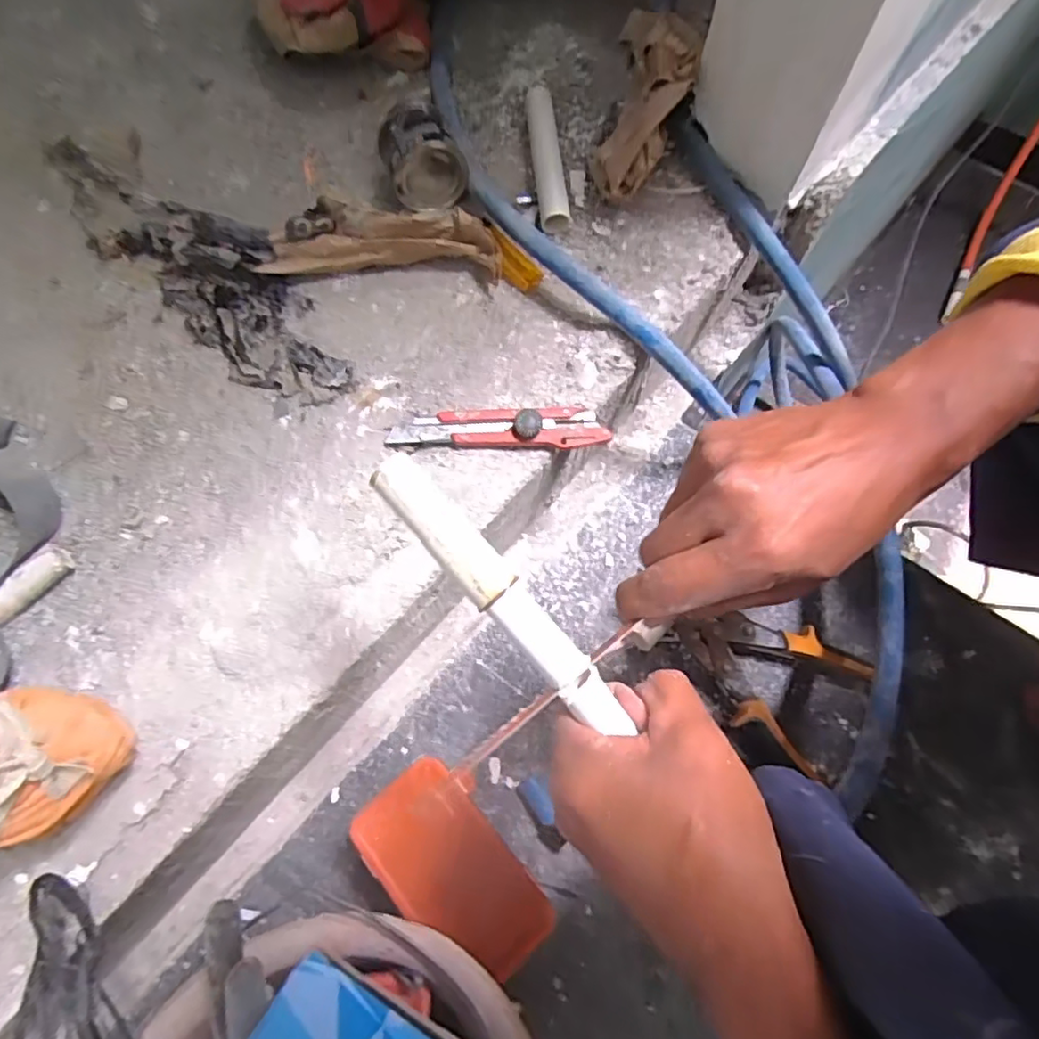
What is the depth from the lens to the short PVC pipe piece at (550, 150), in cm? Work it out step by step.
Opposite edges: (536, 84), (557, 233)
Physical size across the line of sight ≈ 13.8 cm
Apparent size = √((557 - 536)² + (233 - 84)²) = 150 px
Focal length ≈ 600 px
Distance from the camera = focal length × physical size / apparent size = 600 × 13.8 / 150 = 55.2 cm
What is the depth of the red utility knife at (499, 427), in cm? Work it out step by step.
Opposite edges: (390, 431), (611, 431)
Physical size across the line of sight ≈ 17.3 cm
Apparent size = 611 - 390 = 221 px
Distance from the camera = focal length × physical size / apparent size = 600 × 17.3 / 221 = 47.0 cm
